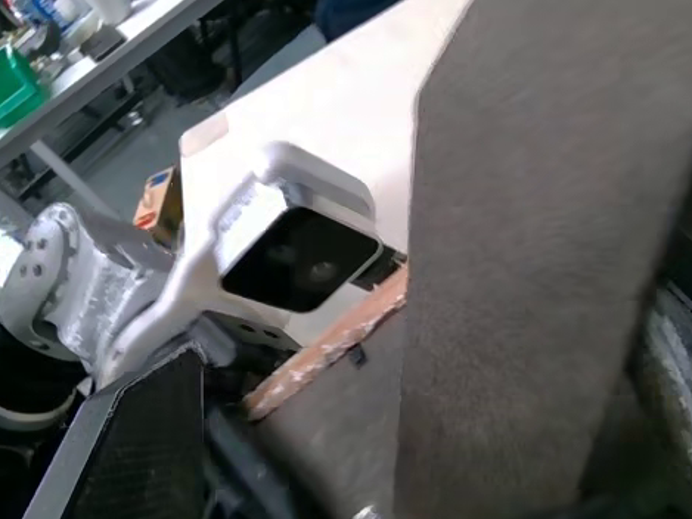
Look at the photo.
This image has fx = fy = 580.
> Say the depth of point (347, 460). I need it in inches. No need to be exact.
about 5 inches
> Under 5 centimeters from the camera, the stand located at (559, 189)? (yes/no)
no
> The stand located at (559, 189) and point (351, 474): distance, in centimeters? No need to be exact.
about 9 centimeters
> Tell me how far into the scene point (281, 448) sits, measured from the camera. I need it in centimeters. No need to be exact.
about 14 centimeters
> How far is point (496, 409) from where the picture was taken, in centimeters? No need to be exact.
about 8 centimeters
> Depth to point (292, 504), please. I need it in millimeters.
about 124 millimeters
